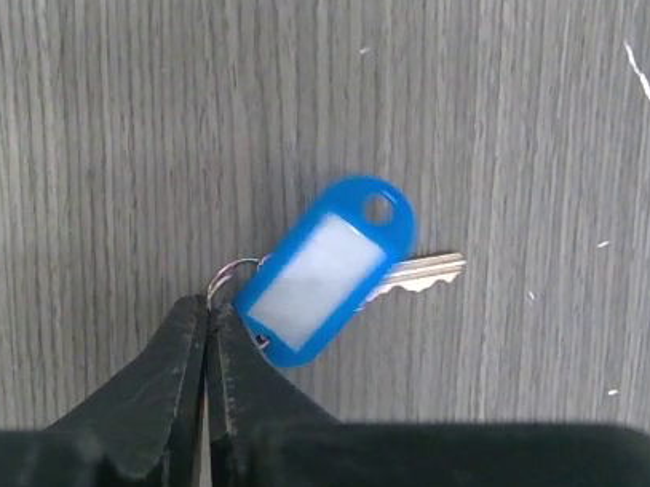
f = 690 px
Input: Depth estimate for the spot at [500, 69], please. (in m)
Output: It's about 0.170 m away.
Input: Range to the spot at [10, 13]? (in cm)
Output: Estimated at 12.2 cm.
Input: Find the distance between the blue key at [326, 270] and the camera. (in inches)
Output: About 5.9 in.
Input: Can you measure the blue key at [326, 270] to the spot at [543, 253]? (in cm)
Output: Roughly 6.6 cm.
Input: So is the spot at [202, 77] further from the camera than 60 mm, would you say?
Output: Yes.
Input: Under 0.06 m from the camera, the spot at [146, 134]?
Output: No.
